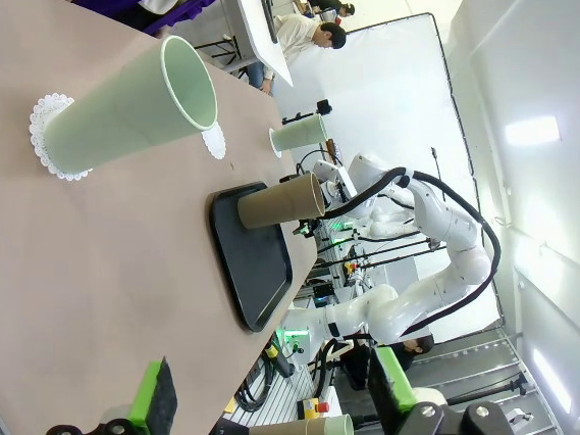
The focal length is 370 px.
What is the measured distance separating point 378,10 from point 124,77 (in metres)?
4.04

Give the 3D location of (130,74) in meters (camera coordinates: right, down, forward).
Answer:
(-0.122, -0.113, 0.255)

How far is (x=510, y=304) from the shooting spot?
3983 mm

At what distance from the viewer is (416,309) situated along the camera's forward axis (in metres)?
0.99

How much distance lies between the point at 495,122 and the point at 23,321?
14.489 ft

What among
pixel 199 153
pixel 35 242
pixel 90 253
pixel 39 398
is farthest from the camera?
pixel 199 153

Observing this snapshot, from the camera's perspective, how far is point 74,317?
28.9cm

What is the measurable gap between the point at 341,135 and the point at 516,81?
1.88 meters

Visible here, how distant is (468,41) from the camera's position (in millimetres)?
3647

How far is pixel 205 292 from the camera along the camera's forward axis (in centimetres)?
54.3

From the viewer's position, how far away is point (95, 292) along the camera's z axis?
325 mm

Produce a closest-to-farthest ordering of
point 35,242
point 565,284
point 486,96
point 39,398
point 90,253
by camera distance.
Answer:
point 39,398 < point 35,242 < point 90,253 < point 565,284 < point 486,96

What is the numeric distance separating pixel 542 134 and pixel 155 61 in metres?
3.57

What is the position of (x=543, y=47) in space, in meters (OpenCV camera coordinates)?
(2.133, -1.444, 2.348)

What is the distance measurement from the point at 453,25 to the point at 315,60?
67.00 inches

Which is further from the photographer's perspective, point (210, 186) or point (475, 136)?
point (475, 136)

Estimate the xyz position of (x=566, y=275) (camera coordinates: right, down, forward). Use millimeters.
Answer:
(2612, 503, 2771)

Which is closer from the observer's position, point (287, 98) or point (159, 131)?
point (159, 131)

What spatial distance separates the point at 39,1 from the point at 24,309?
345mm

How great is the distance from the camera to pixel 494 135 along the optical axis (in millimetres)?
3749

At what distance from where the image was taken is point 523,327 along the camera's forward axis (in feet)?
12.33

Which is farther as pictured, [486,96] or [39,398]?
[486,96]

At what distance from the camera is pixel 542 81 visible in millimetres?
2539
